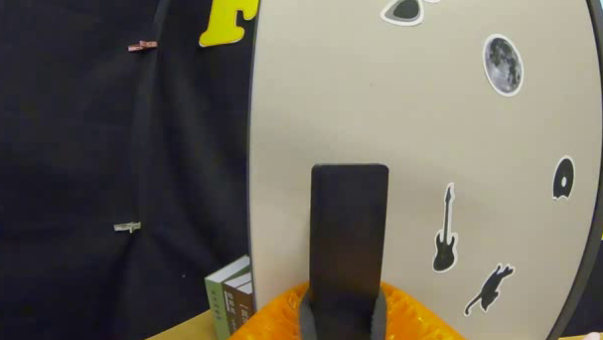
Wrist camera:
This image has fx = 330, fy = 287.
3D dist the sticker-covered cabinet door seen at (397, 104) to the point at (410, 106)	0.7 cm
d(the point at (201, 115), the point at (228, 48))	25.3 cm
depth reading for the sticker-covered cabinet door seen at (397, 104)	14.7 cm
camera-to-point at (228, 48) distance	91.8 cm
